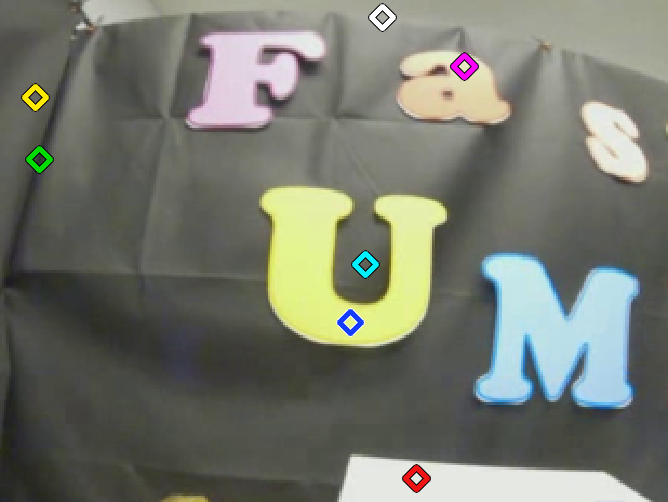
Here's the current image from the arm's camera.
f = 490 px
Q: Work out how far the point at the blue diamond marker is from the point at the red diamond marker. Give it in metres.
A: 0.354 m
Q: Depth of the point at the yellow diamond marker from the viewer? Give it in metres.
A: 0.893 m
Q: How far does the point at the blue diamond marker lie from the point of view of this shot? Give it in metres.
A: 0.857 m
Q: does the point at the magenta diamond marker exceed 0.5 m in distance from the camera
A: yes
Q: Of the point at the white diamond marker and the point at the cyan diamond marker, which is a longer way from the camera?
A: the point at the white diamond marker
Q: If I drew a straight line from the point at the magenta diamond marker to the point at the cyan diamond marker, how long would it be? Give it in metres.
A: 0.656 m
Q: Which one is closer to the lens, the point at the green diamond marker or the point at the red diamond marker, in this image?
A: the point at the red diamond marker
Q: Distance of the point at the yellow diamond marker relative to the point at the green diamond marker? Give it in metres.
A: 0.176 m
